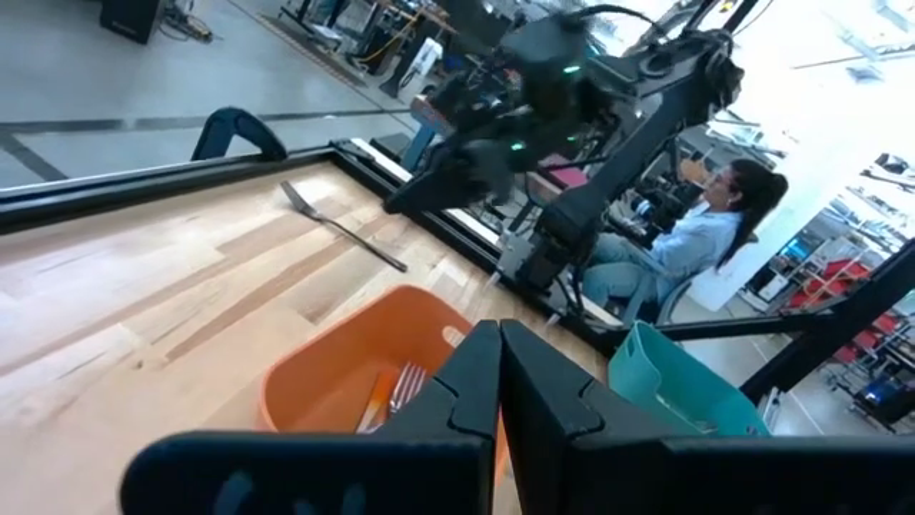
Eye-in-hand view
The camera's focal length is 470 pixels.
- the red-orange bin near (358, 379) ahead of fingertips along the tool axis: 21.8 centimetres.
- sideways move to the red-orange bin near (358, 379): Left: 9.2 centimetres.
- Tool tip up/down in camera frame to the red-orange bin near (358, 379): Down.
